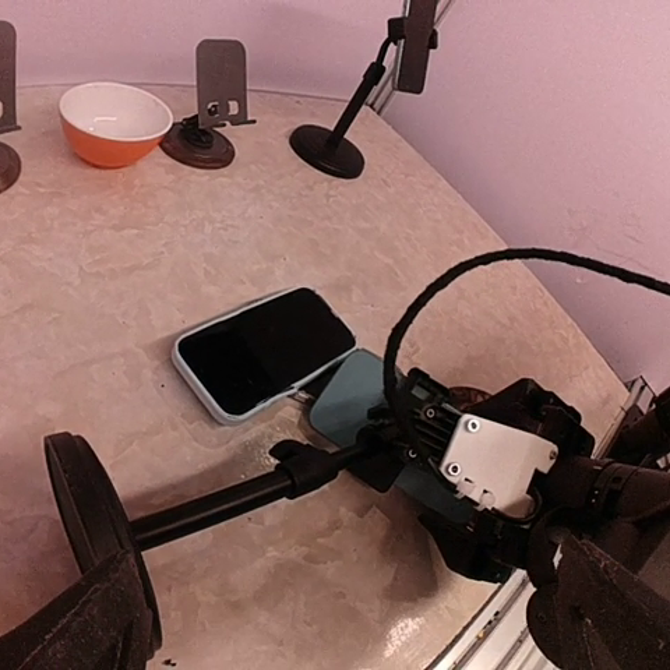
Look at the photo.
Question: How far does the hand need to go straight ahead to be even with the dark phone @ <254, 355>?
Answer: Around 9.9 in

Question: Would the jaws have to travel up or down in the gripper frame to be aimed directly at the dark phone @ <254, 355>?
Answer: Down

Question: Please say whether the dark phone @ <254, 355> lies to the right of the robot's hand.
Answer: No

